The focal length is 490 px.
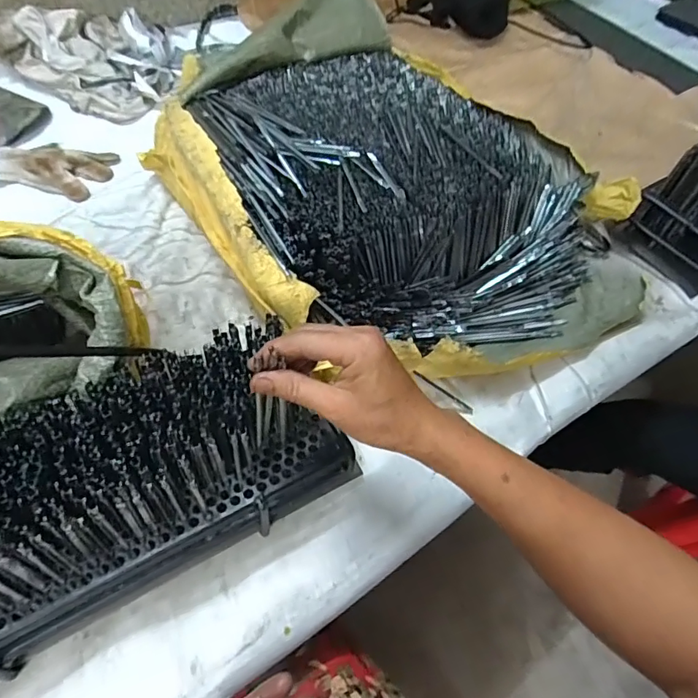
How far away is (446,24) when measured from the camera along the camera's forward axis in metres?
1.133

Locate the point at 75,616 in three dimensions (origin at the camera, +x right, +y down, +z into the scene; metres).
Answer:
(-0.211, 0.206, 0.372)

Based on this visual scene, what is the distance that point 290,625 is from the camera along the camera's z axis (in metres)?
0.420

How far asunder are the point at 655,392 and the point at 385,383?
49.78 inches

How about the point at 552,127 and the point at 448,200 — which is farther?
the point at 552,127

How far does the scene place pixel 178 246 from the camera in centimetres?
67.0

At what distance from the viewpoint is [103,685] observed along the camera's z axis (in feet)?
1.237

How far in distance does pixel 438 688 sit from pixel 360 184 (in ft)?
2.869

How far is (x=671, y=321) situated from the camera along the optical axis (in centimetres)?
66.4

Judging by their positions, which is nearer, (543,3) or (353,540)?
(353,540)

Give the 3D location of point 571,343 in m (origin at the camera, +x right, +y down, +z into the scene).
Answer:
(0.261, -0.007, 0.593)

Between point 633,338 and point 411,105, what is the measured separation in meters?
0.433

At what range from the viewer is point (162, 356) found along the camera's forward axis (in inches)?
15.45

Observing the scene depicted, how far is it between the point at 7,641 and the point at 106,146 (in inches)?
28.41

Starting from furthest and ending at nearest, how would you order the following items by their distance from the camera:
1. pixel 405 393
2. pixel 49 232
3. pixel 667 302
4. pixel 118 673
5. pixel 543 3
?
1. pixel 543 3
2. pixel 667 302
3. pixel 49 232
4. pixel 118 673
5. pixel 405 393

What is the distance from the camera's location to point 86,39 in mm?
856

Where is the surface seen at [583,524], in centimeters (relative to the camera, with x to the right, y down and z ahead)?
(14.2, 10.7, 30.8)

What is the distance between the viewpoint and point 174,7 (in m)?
1.030

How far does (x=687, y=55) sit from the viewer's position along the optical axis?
1149 mm

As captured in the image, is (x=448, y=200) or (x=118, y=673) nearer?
(x=118, y=673)

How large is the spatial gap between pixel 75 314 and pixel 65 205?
31.8 centimetres

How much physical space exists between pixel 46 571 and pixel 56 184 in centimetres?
59.8

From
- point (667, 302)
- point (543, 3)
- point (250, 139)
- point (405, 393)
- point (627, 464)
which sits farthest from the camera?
point (543, 3)
